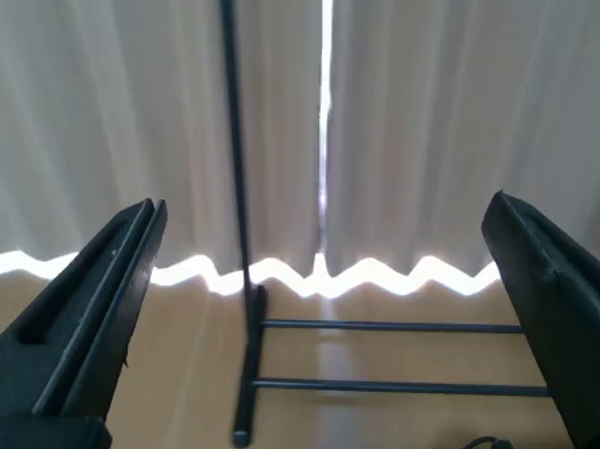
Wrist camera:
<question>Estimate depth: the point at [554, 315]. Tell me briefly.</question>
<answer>The point at [554, 315] has a depth from the camera of 0.151 m.</answer>
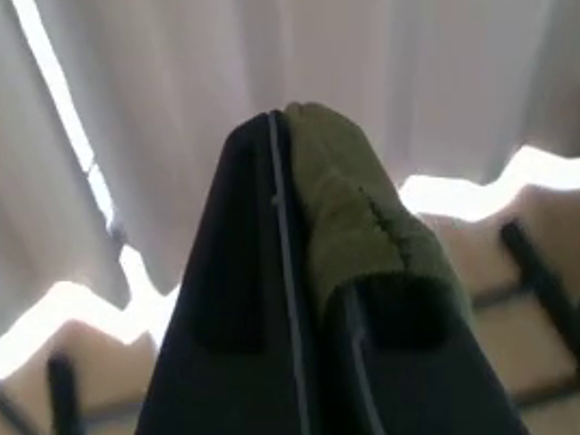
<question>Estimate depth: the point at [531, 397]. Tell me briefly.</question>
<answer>The point at [531, 397] has a depth from the camera of 1.000 m.</answer>
